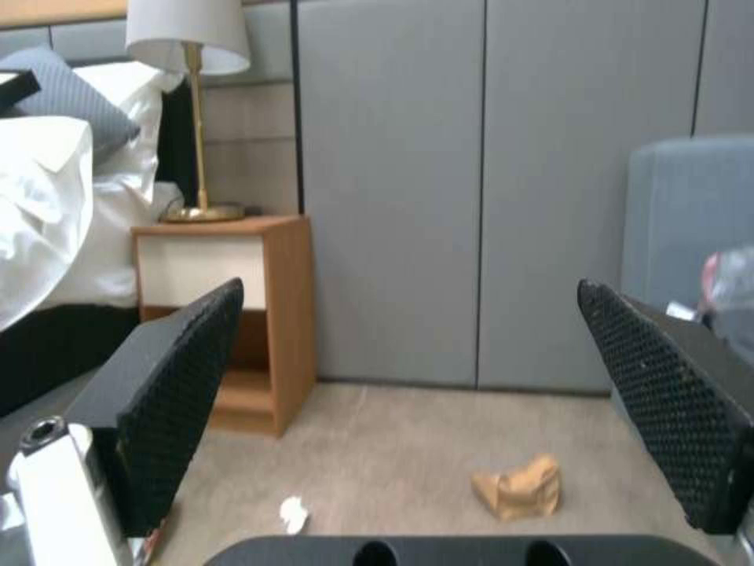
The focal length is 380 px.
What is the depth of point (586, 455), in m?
0.938
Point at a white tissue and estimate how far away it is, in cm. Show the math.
Pixel: (294, 512)
Edges: (280, 520), (307, 510)
Span in the image = √((307 - 280)² + (520 - 510)²) = 29 px
Physical span ≈ 5.5 cm
Depth = focal length × physical span / span in the image = 380 × 5.5 / 29 = 72.1 cm
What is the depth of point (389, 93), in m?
1.105
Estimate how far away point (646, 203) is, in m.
0.901
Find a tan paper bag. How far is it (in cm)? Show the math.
Pixel: (521, 486)
Edges: (483, 503), (560, 480)
Span in the image = √((560 - 483)² + (503 - 480)²) = 80 px
Physical span ≈ 17.1 cm
Depth = focal length × physical span / span in the image = 380 × 17.1 / 80 = 81.2 cm
